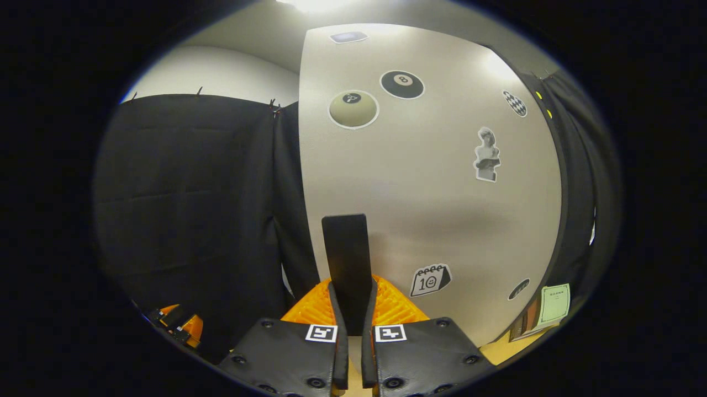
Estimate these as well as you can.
Does the camera see the spot at <467, 135> from a shorter distance than the spot at <310, 86>? True or false? Answer: True
Distance of the spot at <387, 259> from camera < 30 cm? True or false? Answer: True
Can you tell how far the spot at <392, 282> is from the camera? Answer: 14.6 cm, roughly.
Give me the depth of the spot at <332, 79>. Answer: I'd estimate 14.8 cm.
